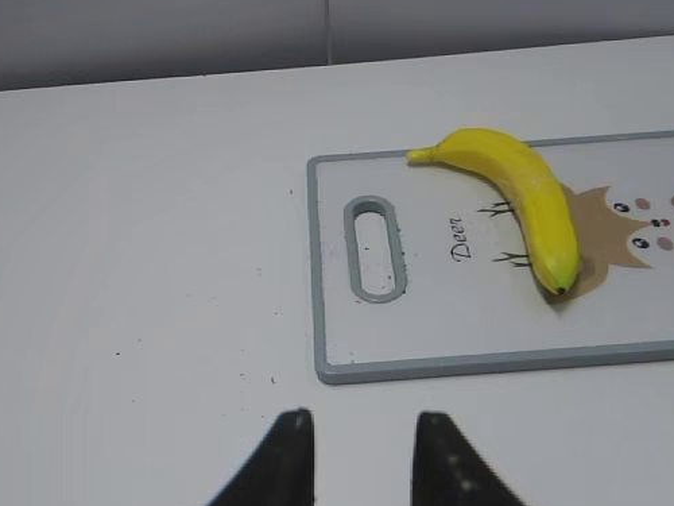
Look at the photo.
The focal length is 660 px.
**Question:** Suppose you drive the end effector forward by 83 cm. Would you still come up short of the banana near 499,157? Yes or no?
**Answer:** no

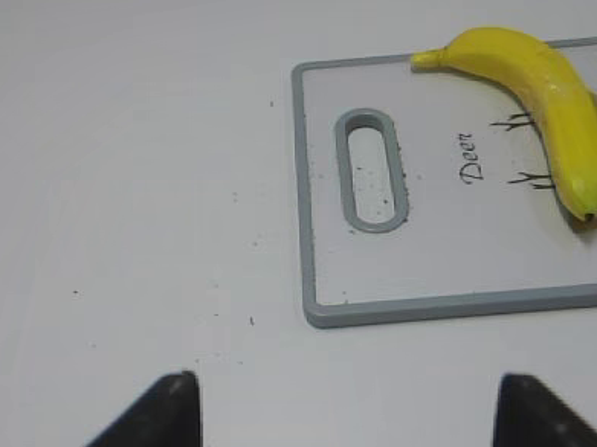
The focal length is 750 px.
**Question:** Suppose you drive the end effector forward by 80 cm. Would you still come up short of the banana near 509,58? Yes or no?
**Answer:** no

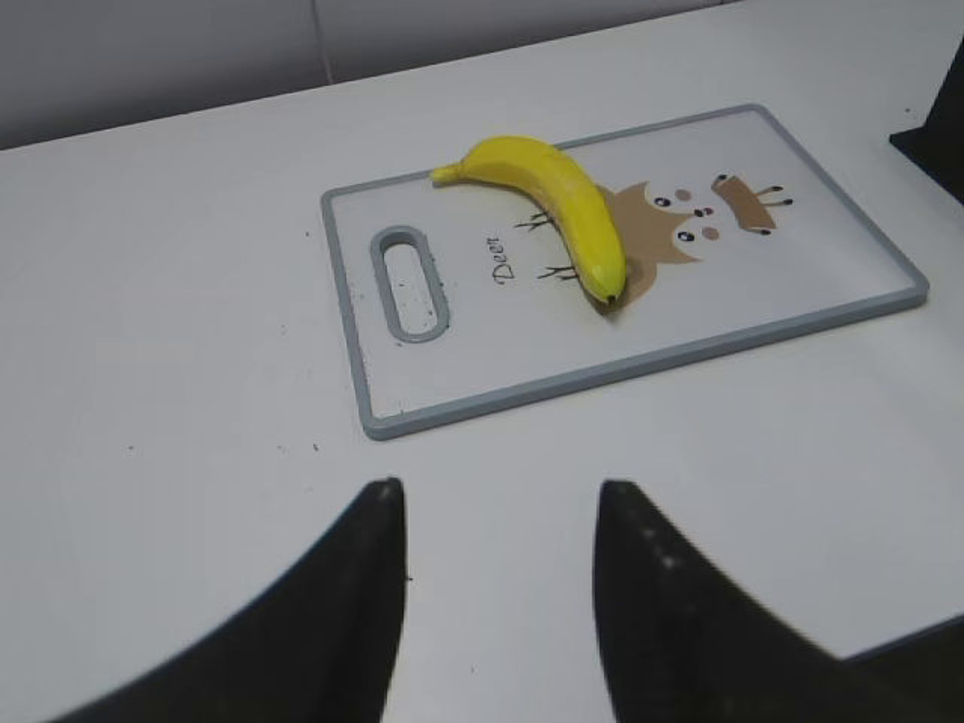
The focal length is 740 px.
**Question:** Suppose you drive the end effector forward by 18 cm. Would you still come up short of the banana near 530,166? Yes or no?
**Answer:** yes

